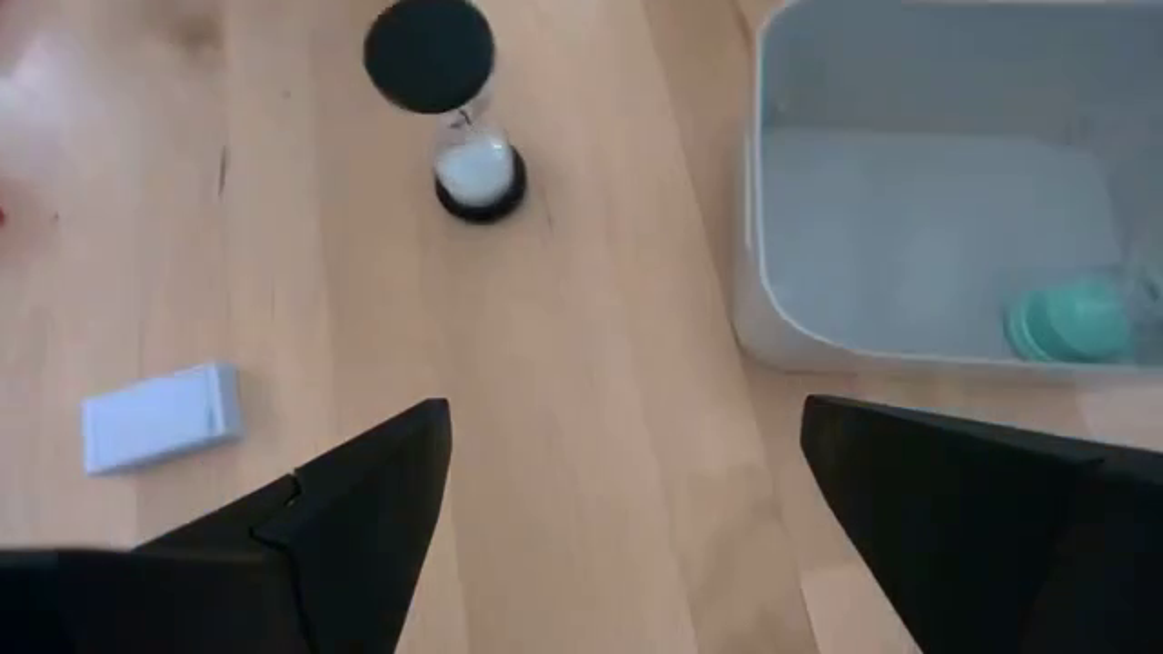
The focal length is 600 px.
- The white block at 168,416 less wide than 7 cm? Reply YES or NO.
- YES
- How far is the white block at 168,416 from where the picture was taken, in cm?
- 26.0 cm
